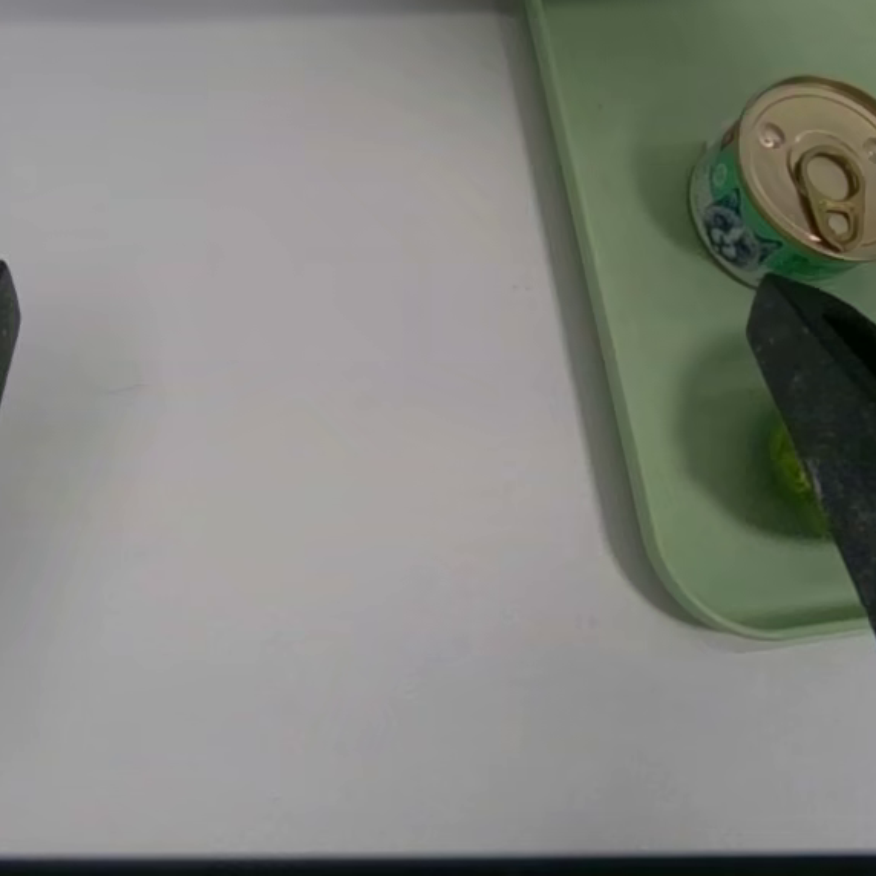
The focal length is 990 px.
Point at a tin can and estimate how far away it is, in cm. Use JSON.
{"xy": [804, 192], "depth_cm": 30.6}
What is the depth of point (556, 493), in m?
0.298
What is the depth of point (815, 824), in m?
0.277
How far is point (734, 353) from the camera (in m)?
0.322
